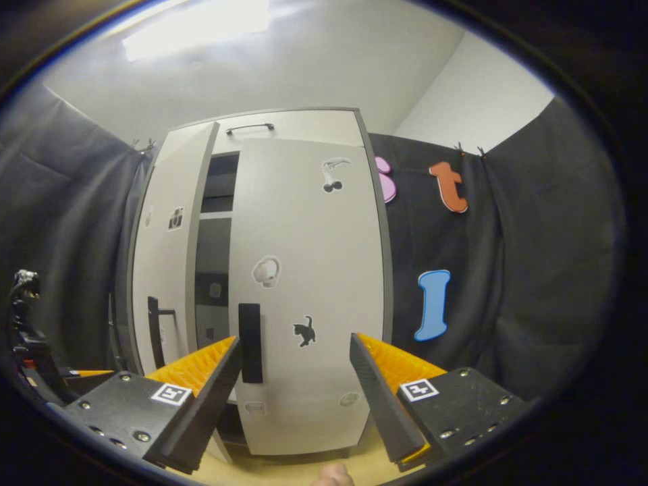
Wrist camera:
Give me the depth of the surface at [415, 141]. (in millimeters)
roughly 858 mm
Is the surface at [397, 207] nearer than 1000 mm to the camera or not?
yes
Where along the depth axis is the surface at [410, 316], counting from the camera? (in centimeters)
roughly 73.6 cm
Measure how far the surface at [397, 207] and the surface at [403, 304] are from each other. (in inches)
roughly 15.7 in
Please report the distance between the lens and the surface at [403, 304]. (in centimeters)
roughly 73.5 cm
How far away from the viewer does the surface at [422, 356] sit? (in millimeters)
roughly 734 mm
